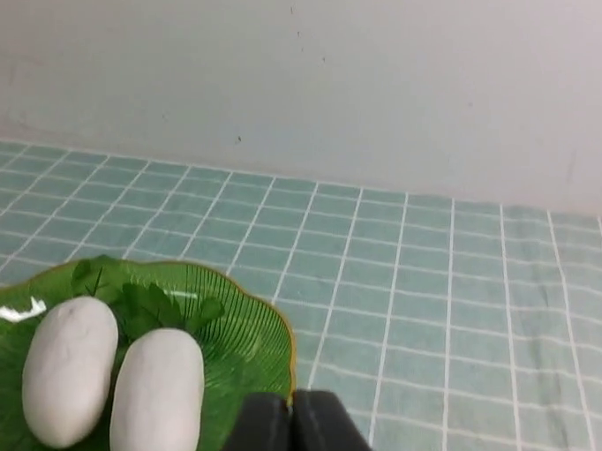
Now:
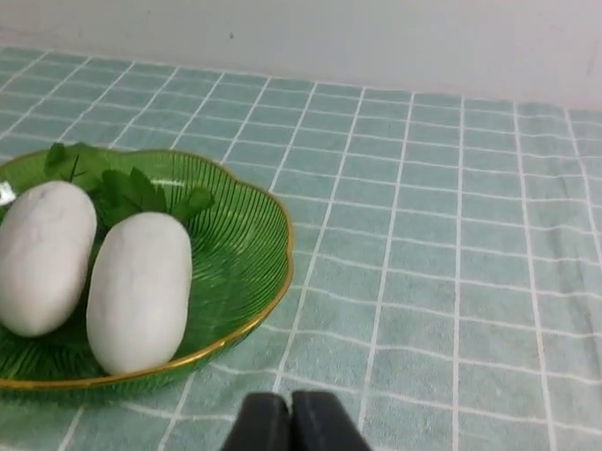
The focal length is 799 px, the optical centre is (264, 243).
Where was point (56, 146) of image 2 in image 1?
[82, 260]
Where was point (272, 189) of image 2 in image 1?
[277, 295]
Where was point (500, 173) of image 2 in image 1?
[487, 280]
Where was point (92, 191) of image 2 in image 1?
[113, 302]
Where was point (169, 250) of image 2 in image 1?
[184, 366]
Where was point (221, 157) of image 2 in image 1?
[229, 261]
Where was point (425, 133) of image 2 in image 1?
[418, 237]
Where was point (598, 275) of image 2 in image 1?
[574, 388]
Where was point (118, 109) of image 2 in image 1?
[135, 211]
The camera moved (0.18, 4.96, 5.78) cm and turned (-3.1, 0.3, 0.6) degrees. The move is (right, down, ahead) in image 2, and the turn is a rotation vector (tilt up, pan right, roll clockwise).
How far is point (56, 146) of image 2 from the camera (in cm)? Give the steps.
Same point in image 1: (82, 260)
Lens distortion: small
Without the rotation = (82, 260) rotated by (3.1, -0.3, -0.6) degrees = (78, 219)
Shift in y = 219 − 146 = 73 px
Pixels from centre = 219 − 243 = -24 px
Depth = (focal length × move down − pixels from centre × move ahead) ÷ shift = (799 × 4.96 − (-24) × 5.78) ÷ 73 = (3963.04 − (-138.72)) ÷ 73 = 4101.76 ÷ 73 = 56.2 cm
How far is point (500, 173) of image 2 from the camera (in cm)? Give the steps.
Same point in image 1: (487, 280)
Lens distortion: small
Without the rotation = (487, 280) rotated by (3.1, -0.3, -0.6) degrees = (482, 234)
Shift in y = 234 − 173 = 61 px
Pixels from centre = 234 − 243 = -9 px
Depth = (focal length × move down − pixels from centre × move ahead) ÷ shift = (799 × 4.96 − (-9) × 5.78) ÷ 61 = (3963.04 − (-52.02)) ÷ 61 = 4015.06 ÷ 61 = 65.8 cm
